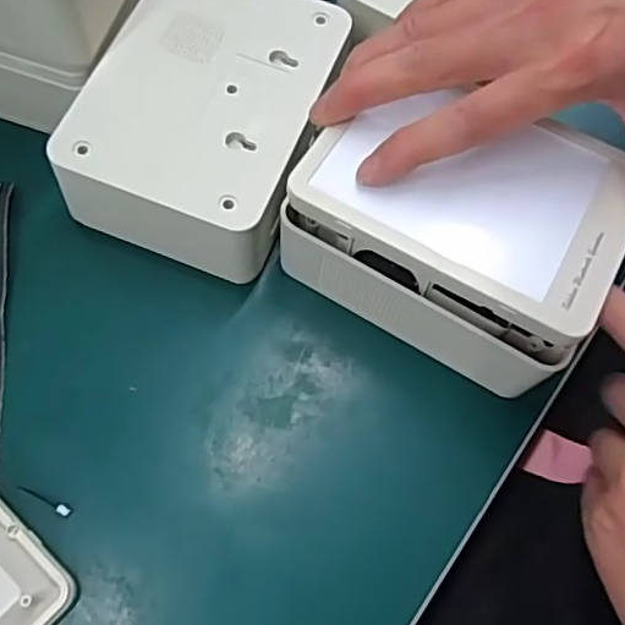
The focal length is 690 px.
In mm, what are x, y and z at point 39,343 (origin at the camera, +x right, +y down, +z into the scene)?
(-129, 14, 322)

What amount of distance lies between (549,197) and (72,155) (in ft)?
0.686

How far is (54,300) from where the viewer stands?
331mm

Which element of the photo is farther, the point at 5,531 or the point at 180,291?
the point at 180,291

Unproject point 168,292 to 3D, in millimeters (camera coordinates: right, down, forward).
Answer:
(-72, -10, 339)

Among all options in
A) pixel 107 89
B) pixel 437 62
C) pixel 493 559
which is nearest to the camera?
pixel 437 62

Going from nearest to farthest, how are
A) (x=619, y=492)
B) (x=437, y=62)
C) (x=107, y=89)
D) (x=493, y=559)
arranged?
(x=619, y=492) < (x=437, y=62) < (x=107, y=89) < (x=493, y=559)

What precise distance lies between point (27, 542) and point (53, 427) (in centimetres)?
5.0

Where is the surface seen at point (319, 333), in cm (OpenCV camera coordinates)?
(0.3, 1.0, 33.8)

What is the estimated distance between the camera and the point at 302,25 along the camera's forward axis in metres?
0.342

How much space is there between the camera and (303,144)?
1.033 ft

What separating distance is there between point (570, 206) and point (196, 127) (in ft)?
0.556

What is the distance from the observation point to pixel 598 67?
25.7 cm

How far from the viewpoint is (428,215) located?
30.3cm

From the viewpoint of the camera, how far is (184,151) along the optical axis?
0.311 meters

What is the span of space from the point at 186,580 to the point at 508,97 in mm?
238

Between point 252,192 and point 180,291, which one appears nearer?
point 252,192

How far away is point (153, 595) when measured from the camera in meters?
0.290

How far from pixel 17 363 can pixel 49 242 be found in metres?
0.064

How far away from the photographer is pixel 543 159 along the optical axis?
0.308 metres

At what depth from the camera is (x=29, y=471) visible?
29.7 cm

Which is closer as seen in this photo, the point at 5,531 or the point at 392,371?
the point at 5,531
